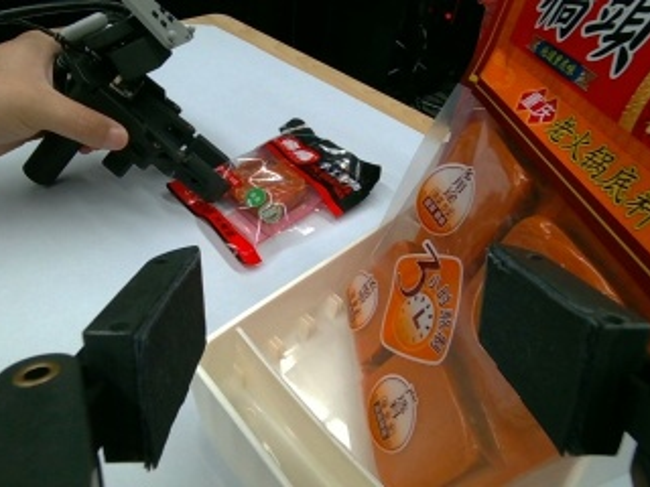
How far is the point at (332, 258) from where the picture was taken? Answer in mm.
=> about 259 mm
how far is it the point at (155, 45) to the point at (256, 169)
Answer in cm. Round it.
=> about 12 cm
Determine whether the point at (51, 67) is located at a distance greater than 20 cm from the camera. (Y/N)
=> Y
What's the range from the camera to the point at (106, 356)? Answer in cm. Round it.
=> about 6 cm
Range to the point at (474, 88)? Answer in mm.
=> about 216 mm
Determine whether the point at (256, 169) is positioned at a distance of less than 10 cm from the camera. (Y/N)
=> N
